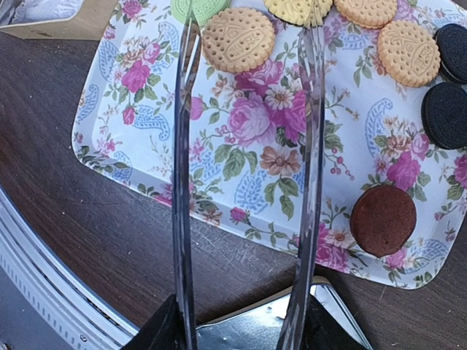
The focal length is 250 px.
To move the dark red cookie at (383, 219) toward the middle of the image, do I slide it left or right?
Answer: left
With image rows numbered from the top starting at zero, is the row number of the dark red cookie at (383, 219) larger than that of the black cookie at (445, 101)?
Answer: yes
Suppose a fan blew on the dark red cookie at (383, 219) from the side that faces away from the centre of the picture. Which way would it get pushed, right or left?
Answer: left
A box must be placed so both the light green cookie at (205, 9) and the black cookie at (445, 101) are to its left in the image. Which one should it sit just beside, the light green cookie at (205, 9) or the black cookie at (445, 101)?
Answer: the black cookie
To start with the leftmost of the two items in the image, which should the arm pick up, the black cookie at (445, 101) or the light green cookie at (205, 9)?
Answer: the light green cookie
